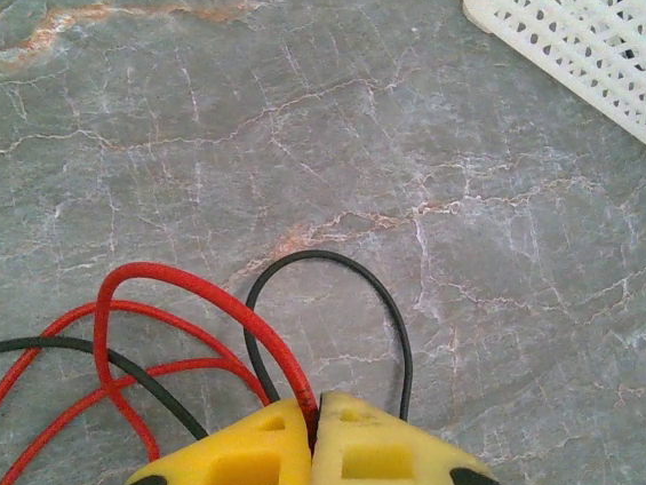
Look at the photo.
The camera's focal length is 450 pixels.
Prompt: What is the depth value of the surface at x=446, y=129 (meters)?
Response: about 0.218 m

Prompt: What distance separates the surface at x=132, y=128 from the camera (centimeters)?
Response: about 15.9 cm

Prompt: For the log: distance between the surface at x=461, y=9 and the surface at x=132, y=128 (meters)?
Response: about 0.180 m

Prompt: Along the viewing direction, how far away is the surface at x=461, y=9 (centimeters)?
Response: about 23.8 cm

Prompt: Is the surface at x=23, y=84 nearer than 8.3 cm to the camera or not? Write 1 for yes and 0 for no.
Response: 0

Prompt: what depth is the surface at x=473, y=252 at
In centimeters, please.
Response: about 21.1 cm

